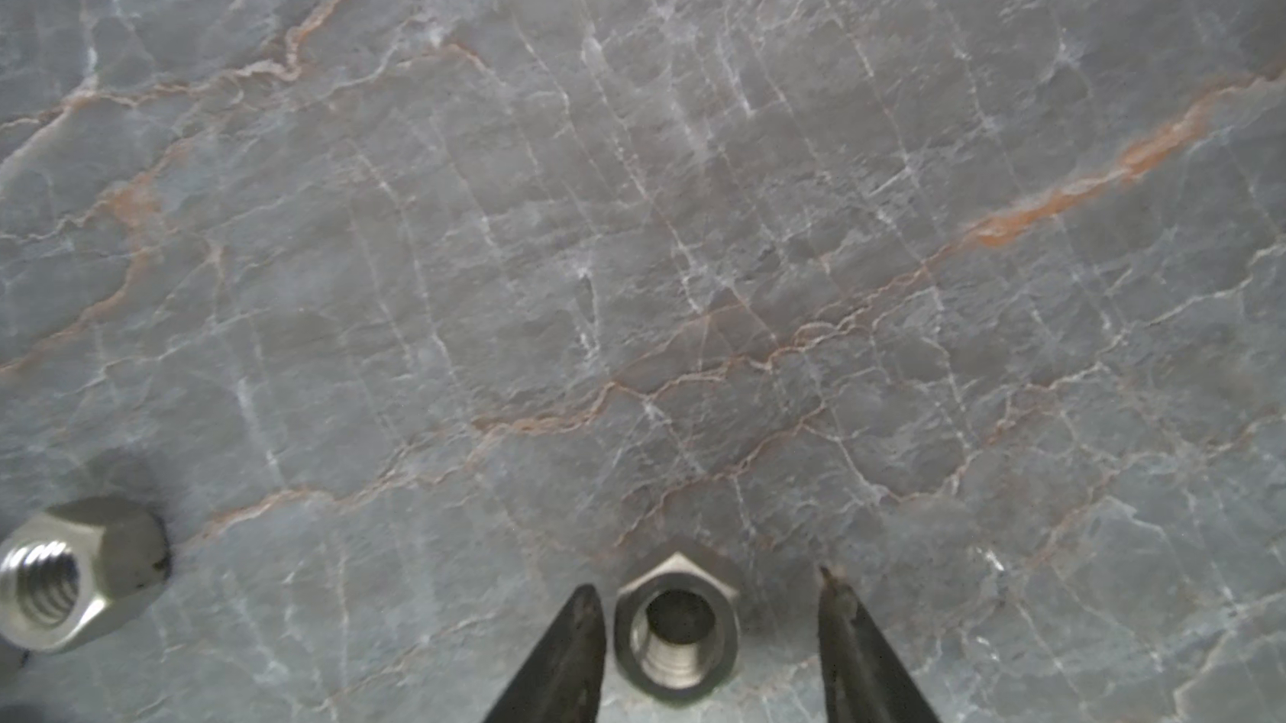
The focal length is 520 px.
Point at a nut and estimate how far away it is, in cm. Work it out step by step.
Location: (676, 627)
Edges: (615, 616), (737, 626)
Size in pixels = √((737 - 615)² + (626 - 616)²) = 122 px
Actual size ≈ 2.3 cm
Distance = focal length × actual size / size in pixels = 520 × 2.3 / 122 = 9.8 cm
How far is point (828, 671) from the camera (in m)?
0.08
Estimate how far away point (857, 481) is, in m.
0.11
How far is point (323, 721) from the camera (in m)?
0.11
